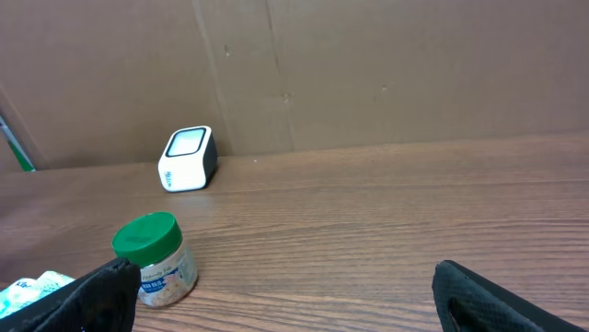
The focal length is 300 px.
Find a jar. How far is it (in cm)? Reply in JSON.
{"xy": [148, 241], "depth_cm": 29.9}
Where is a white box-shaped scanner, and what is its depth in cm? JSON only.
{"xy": [187, 165], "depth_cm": 54.9}
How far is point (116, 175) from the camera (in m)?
0.712
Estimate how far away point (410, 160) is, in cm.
52.7
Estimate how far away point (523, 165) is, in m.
0.455
